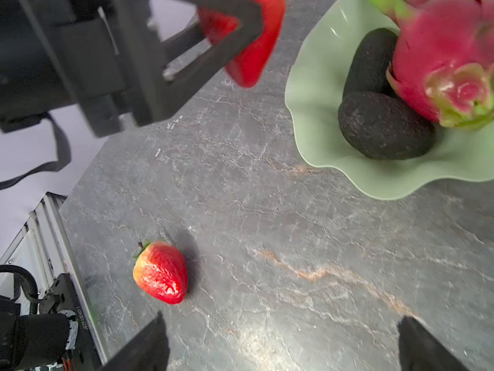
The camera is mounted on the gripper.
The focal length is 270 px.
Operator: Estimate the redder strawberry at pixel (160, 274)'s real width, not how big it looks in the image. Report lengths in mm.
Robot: About 66 mm, judging by the image.
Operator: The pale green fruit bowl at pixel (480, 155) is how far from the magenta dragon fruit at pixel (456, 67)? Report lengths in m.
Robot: Just about 0.064 m.
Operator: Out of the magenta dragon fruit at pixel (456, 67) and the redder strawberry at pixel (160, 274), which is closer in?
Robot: The magenta dragon fruit is nearer the lens.
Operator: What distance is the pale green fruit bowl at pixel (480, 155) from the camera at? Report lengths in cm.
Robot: Close to 20.1 cm.
